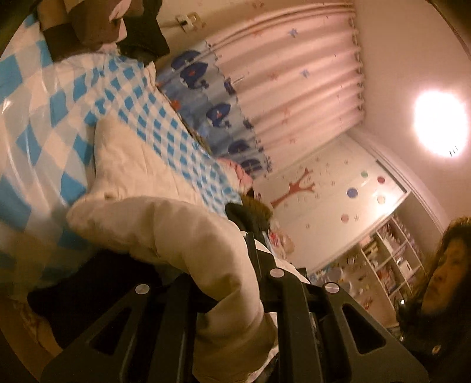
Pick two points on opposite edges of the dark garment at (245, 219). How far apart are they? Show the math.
Physical span: about 35.7 cm
Edge pixels: (228, 203), (264, 238)
Span in pixels = sqrt((264 - 228)^2 + (238 - 203)^2) = 50 px
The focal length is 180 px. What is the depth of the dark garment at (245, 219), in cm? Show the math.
Distance from the camera = focal length * physical span / span in pixels = 180 * 35.7 / 50 = 128.5 cm
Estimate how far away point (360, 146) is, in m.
2.161
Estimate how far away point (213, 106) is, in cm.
136.6
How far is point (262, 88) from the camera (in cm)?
139.1
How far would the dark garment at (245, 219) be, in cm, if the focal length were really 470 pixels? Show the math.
Distance from the camera = focal length * physical span / span in pixels = 470 * 35.7 / 50 = 335.6 cm
